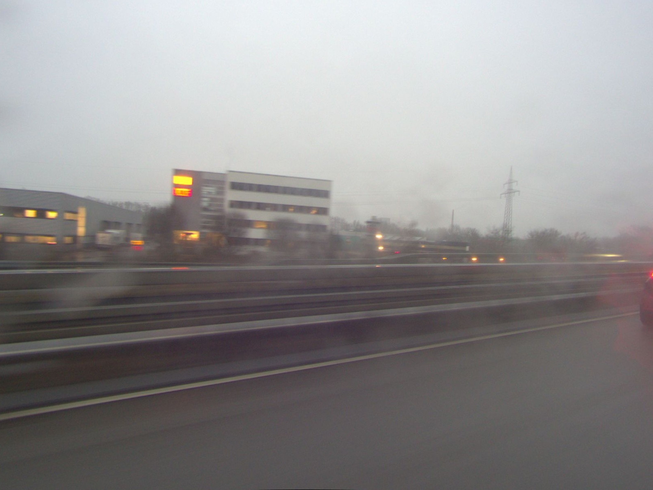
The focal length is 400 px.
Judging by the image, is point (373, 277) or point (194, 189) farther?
point (194, 189)

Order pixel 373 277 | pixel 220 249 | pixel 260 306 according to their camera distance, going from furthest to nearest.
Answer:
pixel 220 249
pixel 373 277
pixel 260 306

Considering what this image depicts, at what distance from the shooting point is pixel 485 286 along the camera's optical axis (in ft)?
28.0

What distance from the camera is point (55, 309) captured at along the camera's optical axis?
4.51 m

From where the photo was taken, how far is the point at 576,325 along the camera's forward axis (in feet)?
25.2

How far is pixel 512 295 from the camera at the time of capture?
9862mm

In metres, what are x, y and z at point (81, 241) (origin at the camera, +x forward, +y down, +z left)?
(24.00, -0.24, 15.08)

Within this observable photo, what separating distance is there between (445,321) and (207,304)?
4.39 m

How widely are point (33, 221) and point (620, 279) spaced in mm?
71533

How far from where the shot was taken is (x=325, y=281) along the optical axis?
22.2 ft

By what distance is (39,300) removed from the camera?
16.2 ft

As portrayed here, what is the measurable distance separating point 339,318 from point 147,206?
4163 cm

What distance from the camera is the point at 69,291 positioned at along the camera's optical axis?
475 cm

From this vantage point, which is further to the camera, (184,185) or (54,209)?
(184,185)

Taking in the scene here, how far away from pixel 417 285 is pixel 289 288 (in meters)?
2.43

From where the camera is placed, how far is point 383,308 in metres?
7.60

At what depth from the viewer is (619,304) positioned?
7351mm

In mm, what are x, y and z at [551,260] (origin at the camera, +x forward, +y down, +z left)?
(10518, 375, -5722)

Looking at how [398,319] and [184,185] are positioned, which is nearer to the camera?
[398,319]

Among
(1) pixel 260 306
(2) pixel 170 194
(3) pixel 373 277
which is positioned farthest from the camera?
(2) pixel 170 194

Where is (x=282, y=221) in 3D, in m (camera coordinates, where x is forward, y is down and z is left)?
(53.65, -2.95, 5.99)

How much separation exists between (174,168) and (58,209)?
855 inches

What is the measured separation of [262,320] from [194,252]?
75.7ft
